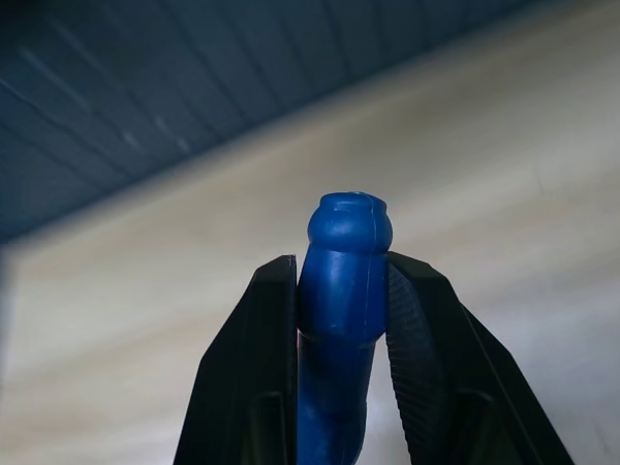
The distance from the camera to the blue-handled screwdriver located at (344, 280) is 88 mm.
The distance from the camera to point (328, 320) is 88 mm.
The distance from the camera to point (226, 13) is 232 mm.
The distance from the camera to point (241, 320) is 72 mm.
